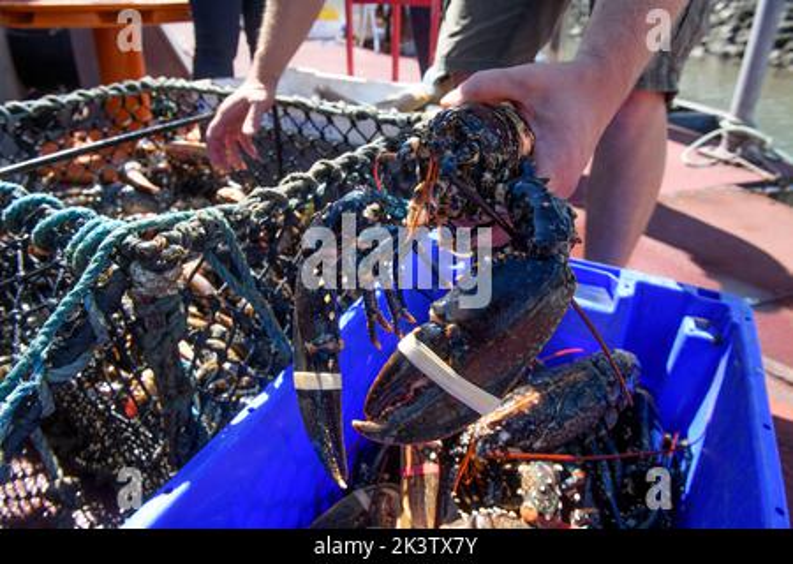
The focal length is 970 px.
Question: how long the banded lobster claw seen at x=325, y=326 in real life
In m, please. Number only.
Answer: 0.202

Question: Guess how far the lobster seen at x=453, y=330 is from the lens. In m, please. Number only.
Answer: 0.609

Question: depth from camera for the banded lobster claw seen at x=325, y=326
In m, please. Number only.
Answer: 0.663

